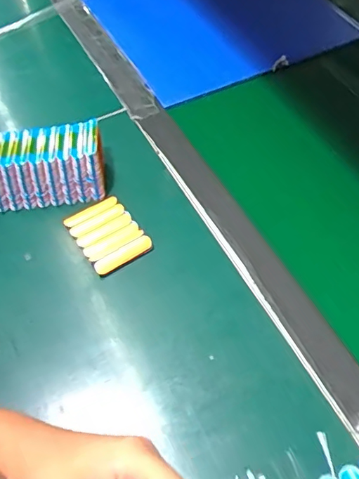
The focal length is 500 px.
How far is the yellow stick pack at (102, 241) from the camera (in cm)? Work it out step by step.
Opposite edges: (89, 206), (128, 263)
Physical size ≈ 7.3 cm
Size in the image = √((128 - 89)² + (263 - 206)²) = 69 px
Distance = focal length · physical size / size in the image = 500 · 7.3 / 69 = 52.9 cm
